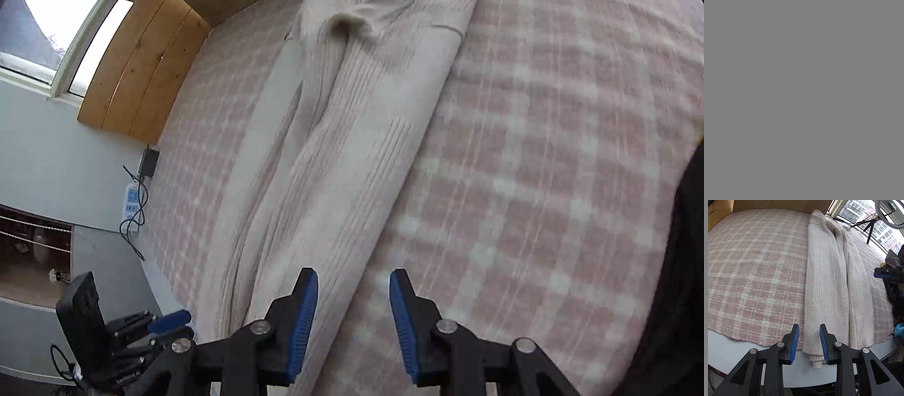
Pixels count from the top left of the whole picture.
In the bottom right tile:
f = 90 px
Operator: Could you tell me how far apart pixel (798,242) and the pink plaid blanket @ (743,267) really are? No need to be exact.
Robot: Best guess: 16cm.
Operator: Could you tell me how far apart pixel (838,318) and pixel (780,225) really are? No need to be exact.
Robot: Best guess: 34cm.
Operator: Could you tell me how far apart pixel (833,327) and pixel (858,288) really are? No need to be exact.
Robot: Best guess: 12cm.
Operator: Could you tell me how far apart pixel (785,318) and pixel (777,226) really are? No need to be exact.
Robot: Best guess: 30cm.
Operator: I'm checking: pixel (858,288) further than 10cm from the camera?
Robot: yes
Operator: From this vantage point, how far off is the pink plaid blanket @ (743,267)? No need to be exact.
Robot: Its depth is about 16cm.
